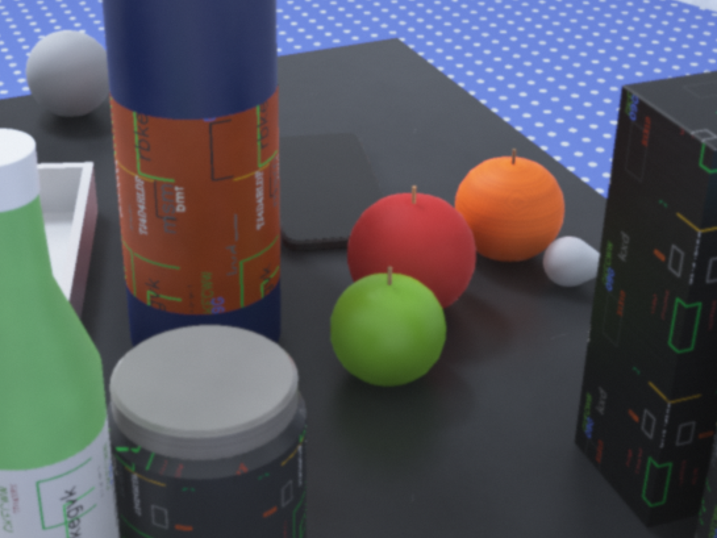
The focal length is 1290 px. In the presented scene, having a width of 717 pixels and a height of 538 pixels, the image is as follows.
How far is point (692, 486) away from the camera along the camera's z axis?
61.4cm

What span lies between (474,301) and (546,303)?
0.143ft

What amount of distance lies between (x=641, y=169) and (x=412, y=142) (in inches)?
16.55

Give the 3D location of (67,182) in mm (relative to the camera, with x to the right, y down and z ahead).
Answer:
(-194, -58, 855)

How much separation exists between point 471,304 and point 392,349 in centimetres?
12.0

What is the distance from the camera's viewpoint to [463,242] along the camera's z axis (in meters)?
0.741

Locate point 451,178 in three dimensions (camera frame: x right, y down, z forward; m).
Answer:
(0.067, -0.065, 0.926)

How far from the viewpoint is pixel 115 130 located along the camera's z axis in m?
0.666

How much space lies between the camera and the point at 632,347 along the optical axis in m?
0.600

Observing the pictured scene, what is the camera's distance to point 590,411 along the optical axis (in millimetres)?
649

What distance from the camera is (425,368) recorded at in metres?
0.693

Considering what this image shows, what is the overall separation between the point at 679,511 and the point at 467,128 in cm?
44.5

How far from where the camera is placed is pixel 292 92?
1.052 m

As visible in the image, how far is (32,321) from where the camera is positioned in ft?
1.479

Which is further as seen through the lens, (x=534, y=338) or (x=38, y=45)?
(x=38, y=45)
